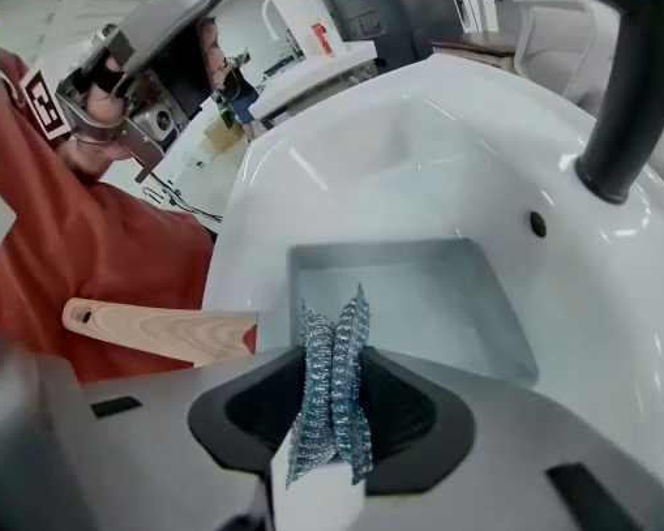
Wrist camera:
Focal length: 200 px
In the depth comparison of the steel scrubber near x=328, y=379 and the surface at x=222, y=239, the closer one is the steel scrubber near x=328, y=379.
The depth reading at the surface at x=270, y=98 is 20.5 inches.
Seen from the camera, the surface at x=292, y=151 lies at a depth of 10.7 inches.
